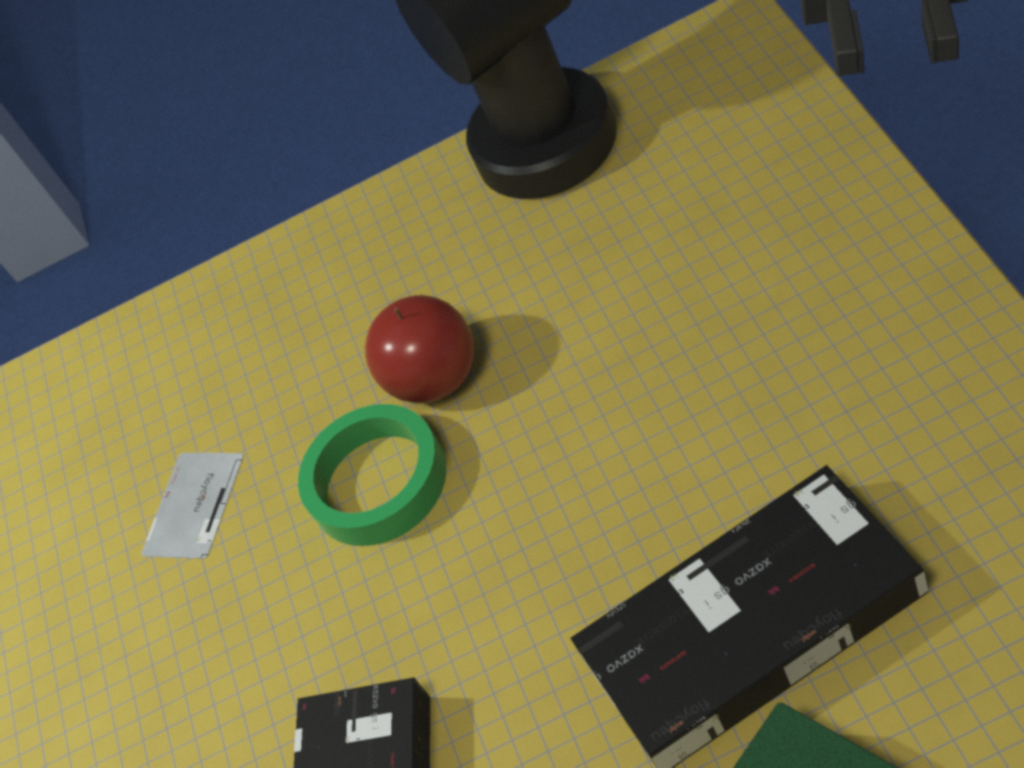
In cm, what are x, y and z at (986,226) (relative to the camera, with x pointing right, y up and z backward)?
(67.0, 22.2, -224.0)

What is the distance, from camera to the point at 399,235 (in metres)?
1.22

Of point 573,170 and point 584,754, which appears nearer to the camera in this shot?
point 584,754

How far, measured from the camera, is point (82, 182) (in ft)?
9.73

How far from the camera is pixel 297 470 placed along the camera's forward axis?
1.11m

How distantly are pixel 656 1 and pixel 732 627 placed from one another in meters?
2.02

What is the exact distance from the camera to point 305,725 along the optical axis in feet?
3.13

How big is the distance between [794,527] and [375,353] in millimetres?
314

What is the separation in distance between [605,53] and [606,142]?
1577mm

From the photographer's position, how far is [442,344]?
1063 mm

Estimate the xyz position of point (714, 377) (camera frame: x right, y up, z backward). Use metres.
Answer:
(0.133, 0.004, -1.046)

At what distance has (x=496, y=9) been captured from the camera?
42.17 inches

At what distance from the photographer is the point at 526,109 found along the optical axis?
1.15 m

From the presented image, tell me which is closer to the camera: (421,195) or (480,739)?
(480,739)

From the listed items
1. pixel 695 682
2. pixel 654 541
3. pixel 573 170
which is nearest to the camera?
pixel 695 682

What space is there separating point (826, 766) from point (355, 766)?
0.903 feet

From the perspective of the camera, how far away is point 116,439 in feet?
3.90
